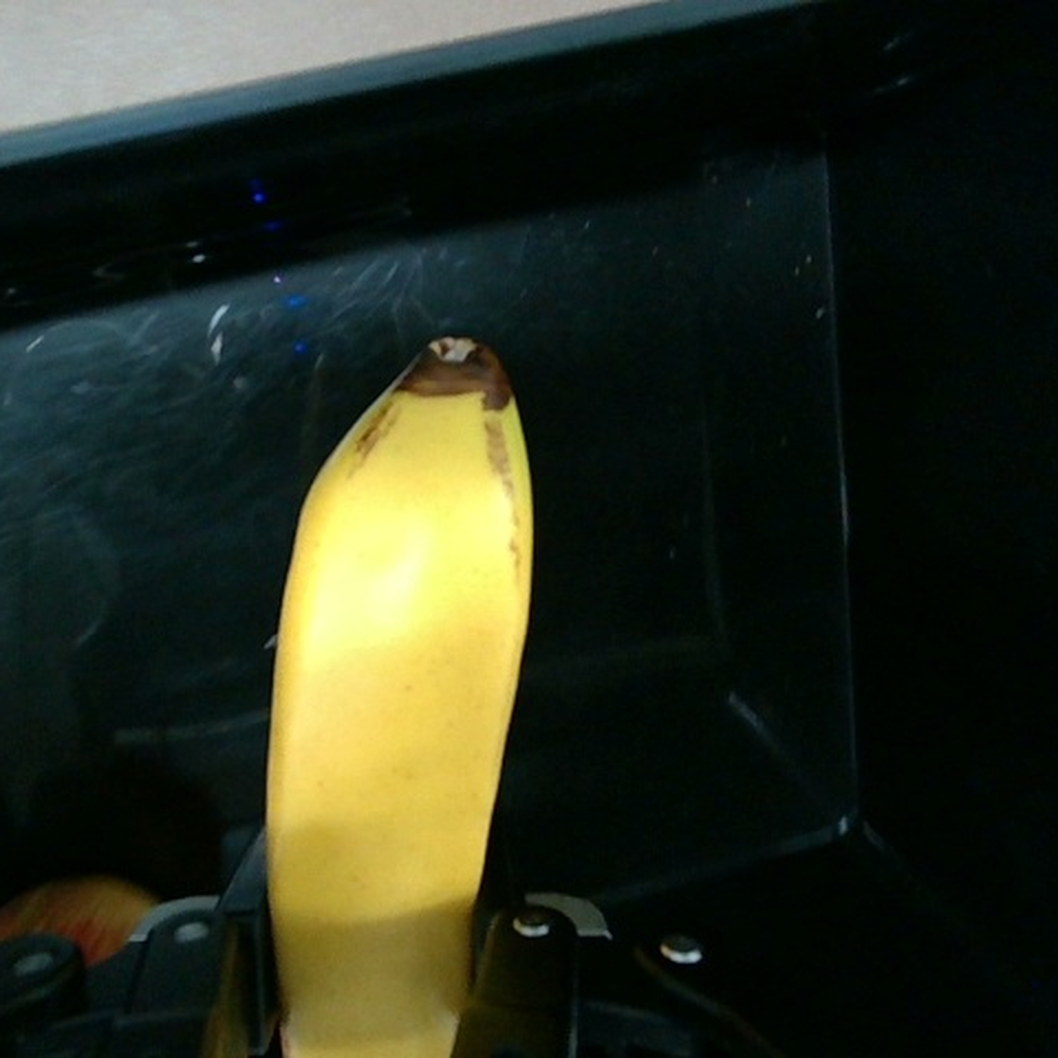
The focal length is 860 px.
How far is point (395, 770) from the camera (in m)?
0.110
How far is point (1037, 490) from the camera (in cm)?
18.0
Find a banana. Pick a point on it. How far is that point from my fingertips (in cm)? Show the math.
Where the fingertips would meet: pixel (385, 861), depth ≈ 16.4 cm
Banana: pixel (404, 611), depth ≈ 10.4 cm
Ahead = object depth - fingertip depth = 10.4 - 16.4 = -6.0 cm
Right of the fingertips ≈ 0.6 cm
Down from the fingertips ≈ -5.3 cm
Distance = √(ahead² + right² + down²) = √((-6.0)² + 0.6² + (-5.3)²) = 8.0 cm
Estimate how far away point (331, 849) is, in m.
0.112
